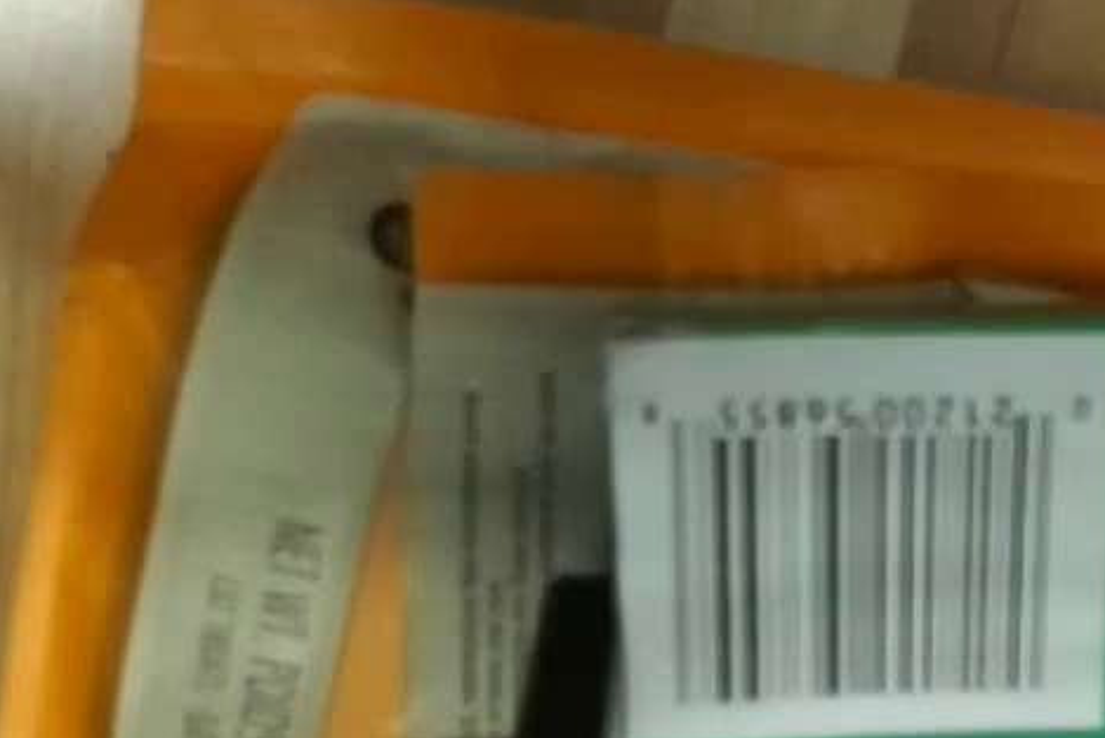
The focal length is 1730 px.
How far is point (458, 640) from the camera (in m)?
0.167
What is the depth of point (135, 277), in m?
0.167
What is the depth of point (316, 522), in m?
0.170
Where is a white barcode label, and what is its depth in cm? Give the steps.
Pixel: (856, 475)
Edge pixels: (863, 335), (875, 733)
Size in the image = √((875 - 863)² + (733 - 335)²) = 398 px
Real size ≈ 3.5 cm
Depth = focal length × real size / size in the image = 1730 × 3.5 / 398 = 15.2 cm
